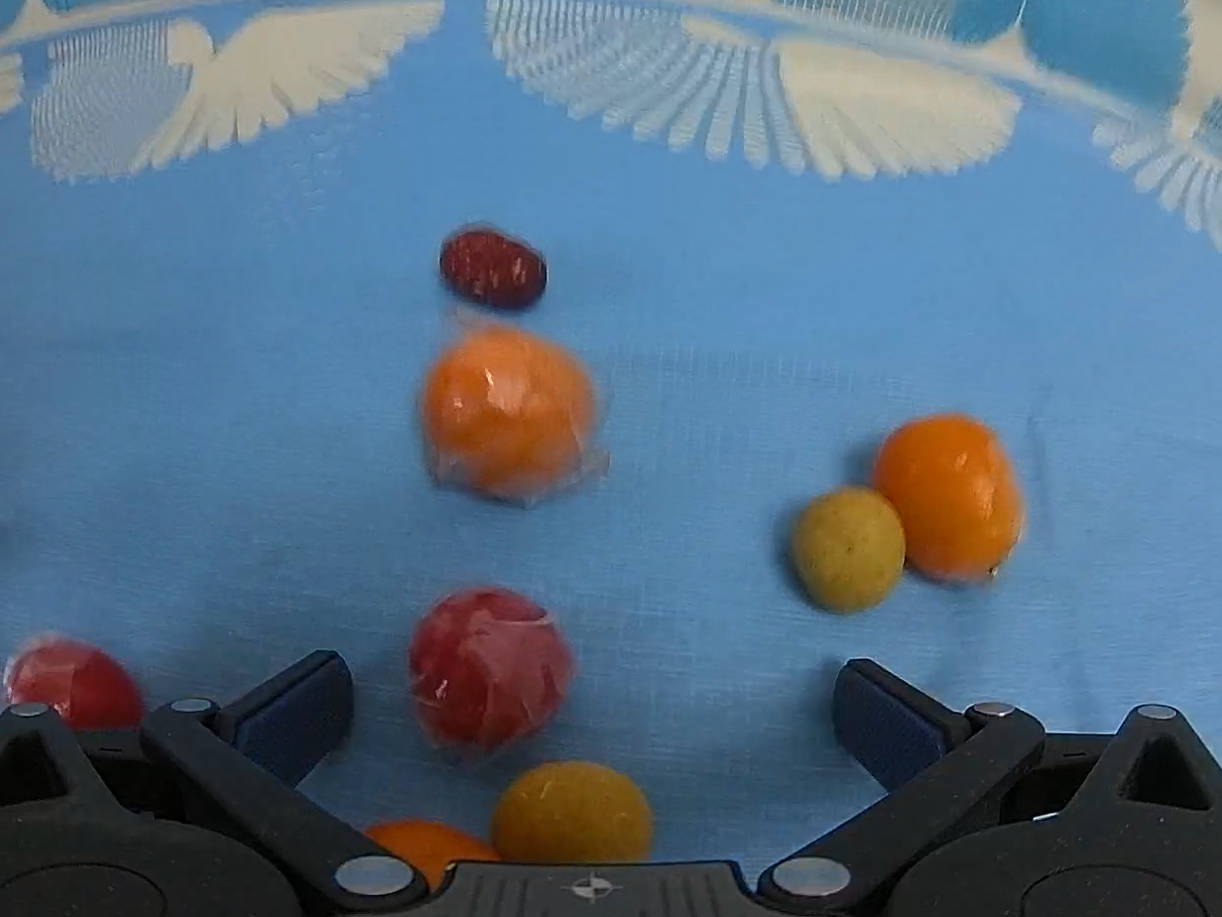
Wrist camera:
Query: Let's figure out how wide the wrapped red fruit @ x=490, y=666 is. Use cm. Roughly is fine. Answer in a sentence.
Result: The estimated width of the wrapped red fruit @ x=490, y=666 is 3 cm.
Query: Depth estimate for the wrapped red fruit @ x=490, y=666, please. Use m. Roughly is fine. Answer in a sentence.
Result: The wrapped red fruit @ x=490, y=666 has a depth from the camera of 0.12 m.
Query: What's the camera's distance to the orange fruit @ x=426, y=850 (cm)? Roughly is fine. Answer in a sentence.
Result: The orange fruit @ x=426, y=850 has a depth from the camera of 10 cm.
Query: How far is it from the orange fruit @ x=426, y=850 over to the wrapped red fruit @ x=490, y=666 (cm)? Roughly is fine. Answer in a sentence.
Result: Going straight from the orange fruit @ x=426, y=850 to the wrapped red fruit @ x=490, y=666 covers 3 cm.
